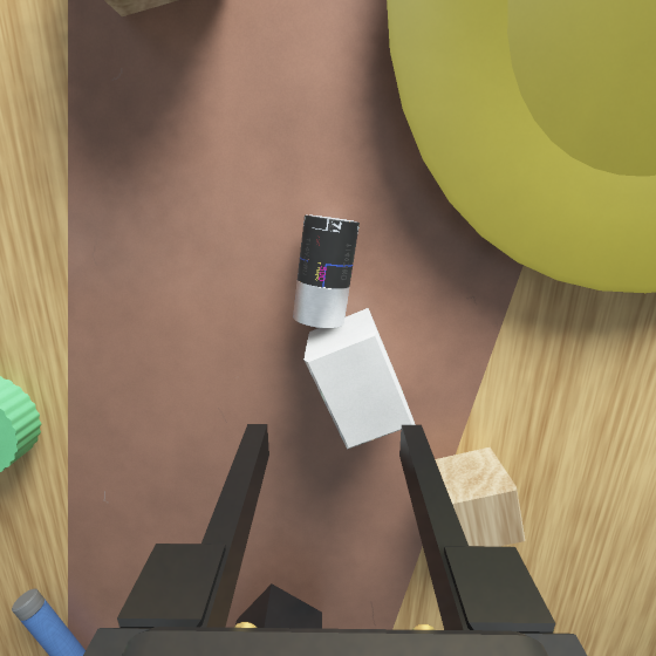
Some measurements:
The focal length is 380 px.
From the camera, how far is the cube near (483, 498) (metres)? Leave out the unit.
Answer: 0.195
Measure how far the block near (356, 380) and the battery near (325, 271) are from each other. I need it in metres. Leave out the unit.
Answer: 0.051
Measure how much further back pixel (541, 330) is relative to the block near (356, 380). I need it in metres. Leave out the unit.
Answer: 0.037
Is the distance from the camera to the battery near (325, 271) smaller than the distance from the camera to the marker near (46, 624)? Return a boolean.
Answer: True
Next: depth of pixel (90, 398) minus depth of pixel (114, 166). I need it in metres. Leave out the unit.
Answer: 0.038
The marker near (46, 624) to the cube near (483, 498), how far (metres)? Leave out the unit.
Answer: 0.303
Determine whether pixel (607, 417) or pixel (404, 206) is closer to the camera.
Answer: pixel (404, 206)
